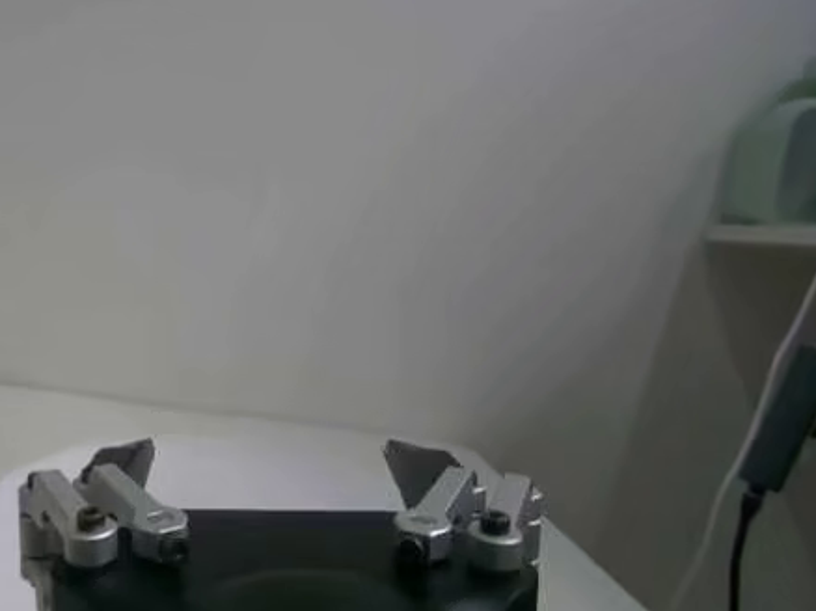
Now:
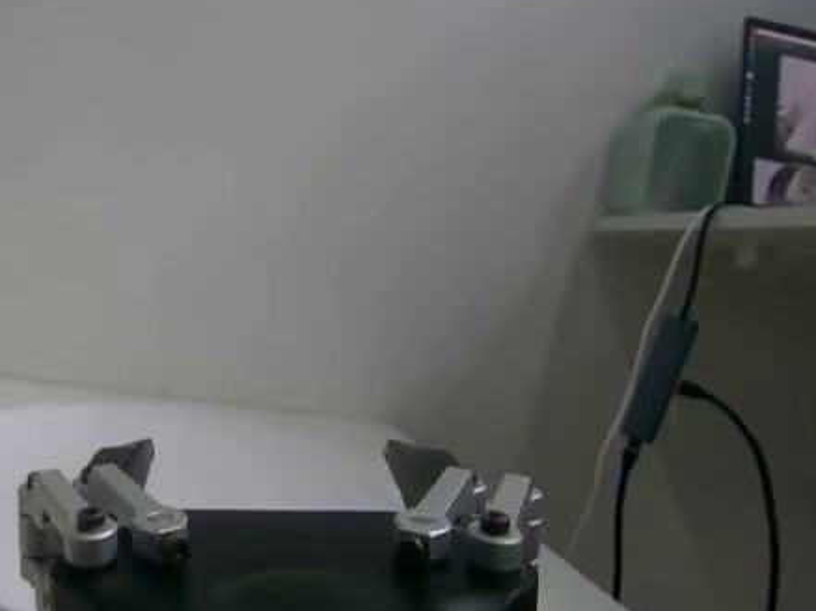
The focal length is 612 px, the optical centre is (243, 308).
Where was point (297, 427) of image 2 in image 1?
[372, 455]
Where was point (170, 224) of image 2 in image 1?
[241, 243]
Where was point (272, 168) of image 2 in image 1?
[348, 182]
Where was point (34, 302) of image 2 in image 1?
[105, 323]
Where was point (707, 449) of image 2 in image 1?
out of view
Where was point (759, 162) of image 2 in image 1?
out of view
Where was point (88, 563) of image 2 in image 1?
on the gripper
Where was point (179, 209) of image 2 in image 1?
[250, 227]
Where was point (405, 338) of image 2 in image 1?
[489, 359]
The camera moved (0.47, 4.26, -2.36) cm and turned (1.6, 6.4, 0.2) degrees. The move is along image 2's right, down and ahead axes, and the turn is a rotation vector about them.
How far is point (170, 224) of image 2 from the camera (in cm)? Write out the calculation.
Same point in image 1: (241, 243)
Lens distortion: small
With the camera's turn undone = (241, 243) rotated by (-1.6, -6.4, -0.2) degrees = (172, 260)
Disparity in y = 260 − 224 = 36 px
Pixels from centre = 260 − 308 = -48 px
Depth = (focal length × move down − pixels from centre × move ahead) ÷ disparity = (612 × 4.26 − (-48) × (-2.36)) ÷ 36 = (2607.12 − 113.28) ÷ 36 = 2493.84 ÷ 36 = 69.3 cm
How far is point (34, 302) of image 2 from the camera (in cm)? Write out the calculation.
Same point in image 1: (105, 323)
Lens distortion: small
With the camera's turn undone = (105, 323) rotated by (-1.6, -6.4, -0.2) degrees = (31, 342)
Disparity in y = 342 − 302 = 40 px
Pixels from centre = 342 − 308 = 34 px
Depth = (focal length × move down − pixels from centre × move ahead) ÷ disparity = (612 × 4.26 − 34 × (-2.36)) ÷ 40 = (2607.12 − (-80.24)) ÷ 40 = 2687.36 ÷ 40 = 67.2 cm
